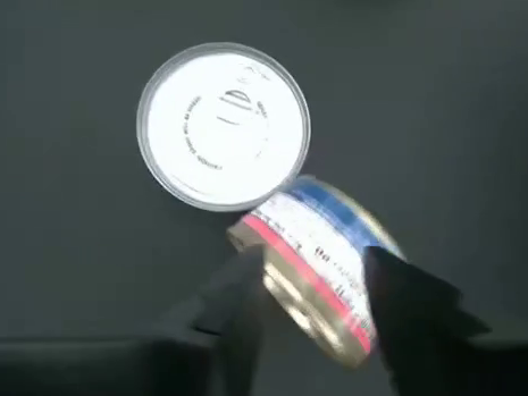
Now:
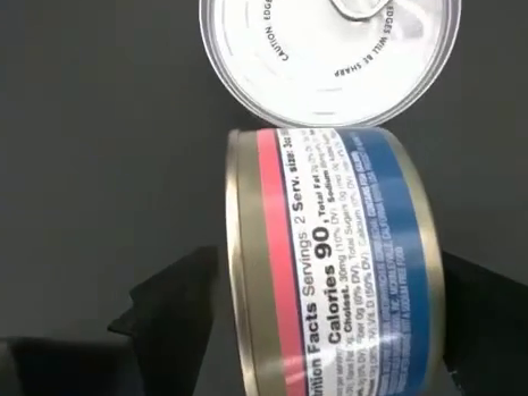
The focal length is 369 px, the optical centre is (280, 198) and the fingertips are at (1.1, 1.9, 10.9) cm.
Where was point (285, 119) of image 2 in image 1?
[244, 202]
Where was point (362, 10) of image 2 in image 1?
[244, 115]
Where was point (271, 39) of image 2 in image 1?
[205, 162]
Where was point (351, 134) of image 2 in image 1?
[293, 190]
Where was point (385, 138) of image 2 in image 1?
[312, 182]
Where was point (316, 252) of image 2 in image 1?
[324, 259]
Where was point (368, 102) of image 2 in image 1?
[283, 162]
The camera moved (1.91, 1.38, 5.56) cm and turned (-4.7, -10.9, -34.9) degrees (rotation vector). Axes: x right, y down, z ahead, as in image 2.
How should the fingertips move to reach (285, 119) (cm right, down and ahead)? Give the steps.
Same point in image 1: (244, 202)
Lens distortion: small
Corrected for the turn = (244, 202) rotated by (4.7, 10.9, 34.9) degrees = (323, 173)
Disparity in y = 173 - 119 = 54 px
Pixels from centre = 173 - 198 = -25 px
Depth = (focal length × move down - pixels from centre × move ahead) / disparity = (369 × 1.38 - (-25) × 5.56) / 54 = (509.22 - (-139)) / 54 = 648.22 / 54 = 12.0 cm
Right of the camera = (x - centre x) × depth / focal length = (285 - 280) × 12.0 / 369 = 0.2 cm
Down from the camera = (y - centre y) × depth / focal length = (119 - 198) × 12.0 / 369 = -2.6 cm
From the fingertips = (right, down, depth) - fingertips = (0.2, -2.6, 12.0) - (1.1, 1.9, 10.9) = (-0.9, -4.5, 1.1) cm
Between the fingers? no
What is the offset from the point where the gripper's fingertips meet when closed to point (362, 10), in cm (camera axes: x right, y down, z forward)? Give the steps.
Same point in image 1: (244, 115)
Lens distortion: small
Corrected for the turn = (244, 115) rotated by (4.7, 10.9, 34.9) degrees = (375, 98)
Disparity in y = 98 - 10 = 88 px
Pixels from centre = 98 - 198 = -100 px
Depth = (focal length × move down - pixels from centre × move ahead) / disparity = (369 × 1.38 - (-100) × 5.56) / 88 = (509.22 - (-556)) / 88 = 1065.22 / 88 = 12.1 cm
Right of the camera = (x - centre x) × depth / focal length = (362 - 280) × 12.1 / 369 = 2.7 cm
Down from the camera = (y - centre y) × depth / focal length = (10 - 198) × 12.1 / 369 = -6.2 cm
From the fingertips = (right, down, depth) - fingertips = (2.7, -6.2, 12.1) - (1.1, 1.9, 10.9) = (1.6, -8.1, 1.2) cm
Between the fingers? no
